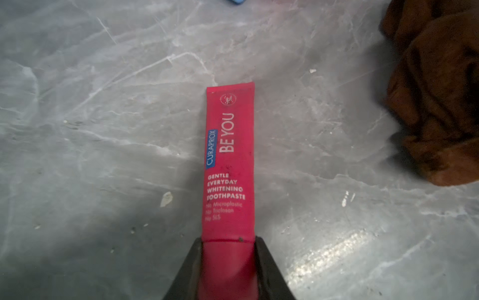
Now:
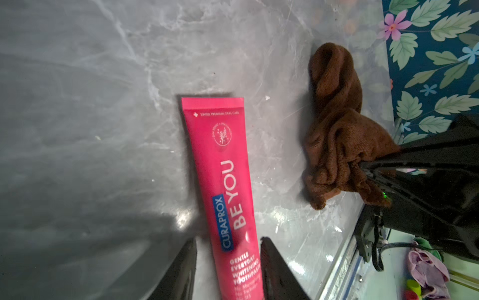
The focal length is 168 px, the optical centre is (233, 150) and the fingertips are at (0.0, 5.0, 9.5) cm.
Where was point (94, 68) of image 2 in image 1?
[190, 80]
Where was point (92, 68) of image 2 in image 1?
[189, 81]
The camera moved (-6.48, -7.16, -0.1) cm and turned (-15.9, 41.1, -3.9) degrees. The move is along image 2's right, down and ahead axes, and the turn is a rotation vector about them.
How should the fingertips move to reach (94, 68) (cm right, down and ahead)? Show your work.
In image 1: (190, 80)
Lens distortion: small
With the camera's turn undone = (190, 80) rotated by (15.9, -41.1, 3.9) degrees = (-50, -96)
Disparity in y = -96 - 68 = -164 px
Pixels from centre = -96 - 150 = -246 px
Depth = (focal length · move down - pixels from centre · move ahead) / disparity = (168 · (-7.16) - (-246) · (-0.1)) / (-164) = (-1202.88 - 24.6) / (-164) = -1227.48 / (-164) = 7.5 cm
Right of the camera ≈ -6.2 cm
Down from the camera ≈ -3.4 cm
Offset = (right, down, depth) - fingertips = (-6.2, -3.4, 7.5) - (0.0, 5.0, 9.5) = (-6.2, -8.4, -2.0) cm
If I closed now, would that point be between the fingertips? no
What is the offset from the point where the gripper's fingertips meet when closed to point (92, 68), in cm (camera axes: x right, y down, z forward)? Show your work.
In image 1: (189, 81)
Lens distortion: small
With the camera's turn undone = (189, 81) rotated by (15.9, -41.1, 3.9) degrees = (-53, -95)
Disparity in y = -95 - 68 = -163 px
Pixels from centre = -95 - 150 = -245 px
Depth = (focal length · move down - pixels from centre · move ahead) / disparity = (168 · (-7.16) - (-245) · (-0.1)) / (-163) = (-1202.88 - 24.5) / (-163) = -1227.38 / (-163) = 7.5 cm
Right of the camera ≈ -6.3 cm
Down from the camera ≈ -3.4 cm
Offset = (right, down, depth) - fingertips = (-6.3, -3.4, 7.5) - (0.0, 5.0, 9.5) = (-6.3, -8.4, -2.0) cm
If I closed now, would that point be between the fingertips? no
